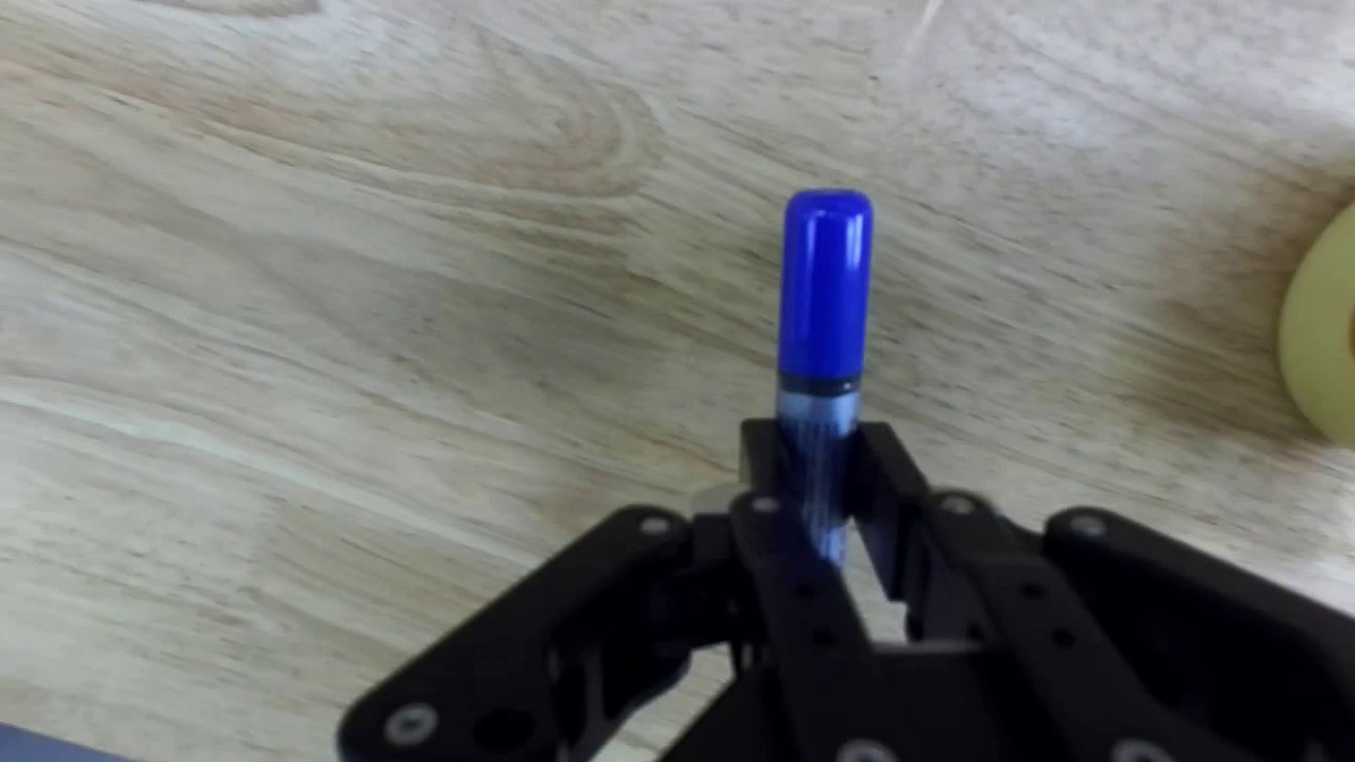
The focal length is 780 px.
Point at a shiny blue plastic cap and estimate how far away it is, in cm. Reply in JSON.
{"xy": [826, 255], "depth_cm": 15.4}
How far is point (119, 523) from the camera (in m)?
0.247
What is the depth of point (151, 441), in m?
0.238
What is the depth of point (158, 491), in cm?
24.3
